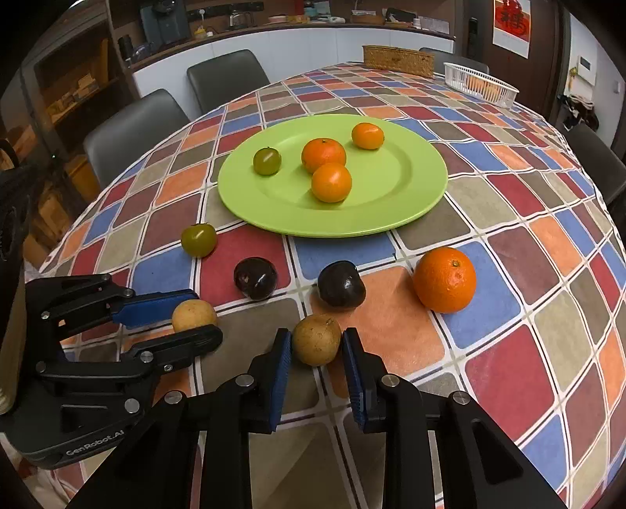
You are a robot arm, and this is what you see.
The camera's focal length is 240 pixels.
Along the optical axis, the spot at (415, 74) is offset behind the spot at (128, 210) by 33.1 centimetres.
The spot at (249, 248) and the spot at (422, 88) differ in depth, and the closer of them is the spot at (249, 248).
Judging by eye, the spot at (394, 108) is 33.6 centimetres from the camera.
In this photo, of the spot at (329, 422) and the spot at (202, 228), the more distant one is the spot at (202, 228).
